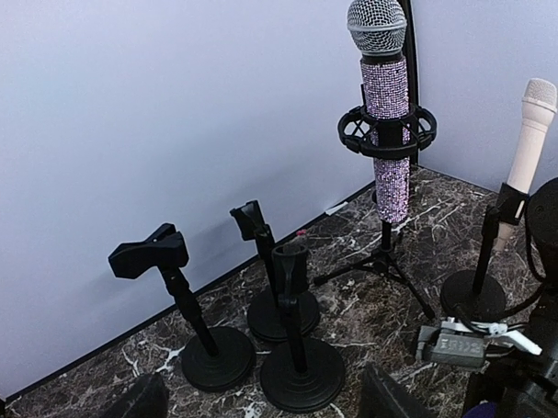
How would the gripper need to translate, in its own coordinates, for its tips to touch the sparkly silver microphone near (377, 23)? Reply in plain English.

90 mm to the right, 146 mm up and 180 mm forward to reach the sparkly silver microphone near (377, 23).

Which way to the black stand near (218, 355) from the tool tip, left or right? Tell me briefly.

Hmm, left.

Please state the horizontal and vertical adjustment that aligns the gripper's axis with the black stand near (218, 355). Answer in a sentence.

It's 57 mm to the left and 254 mm down in the gripper's frame.

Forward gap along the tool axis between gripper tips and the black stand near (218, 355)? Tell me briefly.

240 mm from the fingertips.

